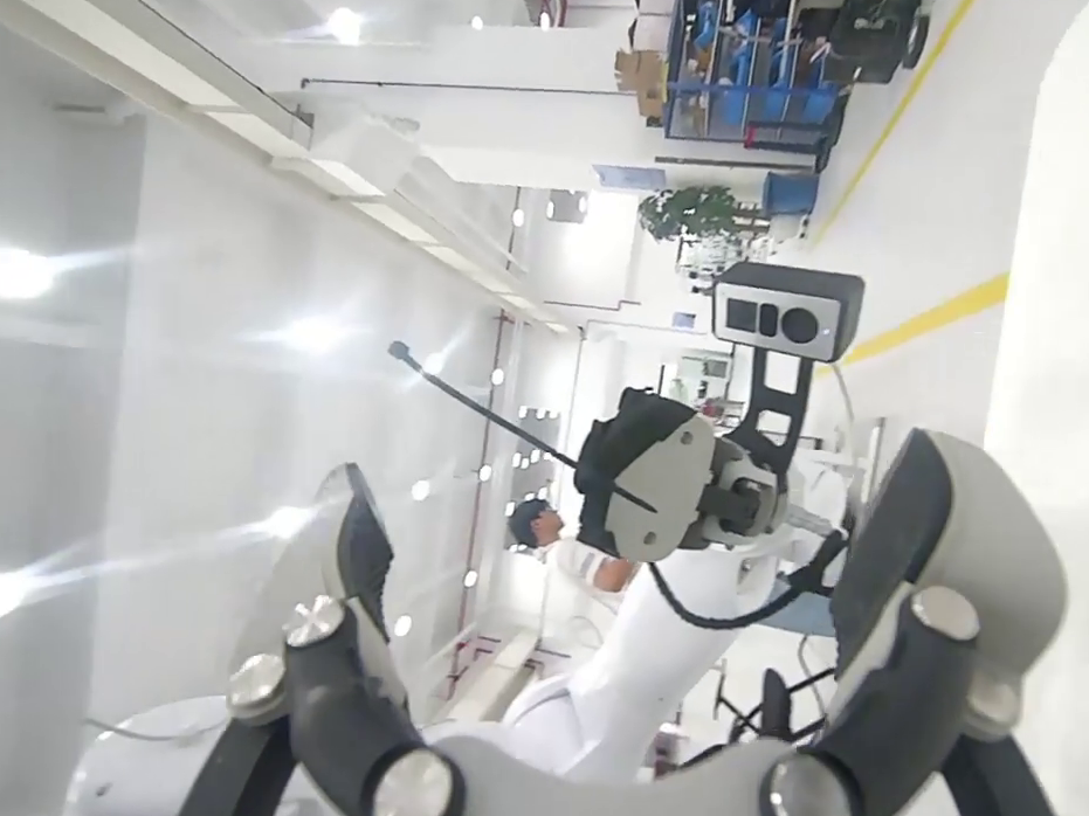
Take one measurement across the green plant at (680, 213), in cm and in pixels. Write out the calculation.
Actual size: about 111.3 cm
Edges: (639, 216), (740, 210)
Size in the image = sqrt((740 - 639)^2 + (216 - 210)^2) = 101 px
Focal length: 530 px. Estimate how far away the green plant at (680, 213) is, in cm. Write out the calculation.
Distance = focal length * actual size / size in the image = 530 * 111.3 / 101 = 584.0 cm
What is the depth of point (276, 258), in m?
4.59
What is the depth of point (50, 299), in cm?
337.0
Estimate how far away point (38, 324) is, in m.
3.32
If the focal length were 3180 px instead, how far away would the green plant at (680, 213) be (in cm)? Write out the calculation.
Distance = focal length * actual size / size in the image = 3180 * 111.3 / 101 = 3504.3 cm
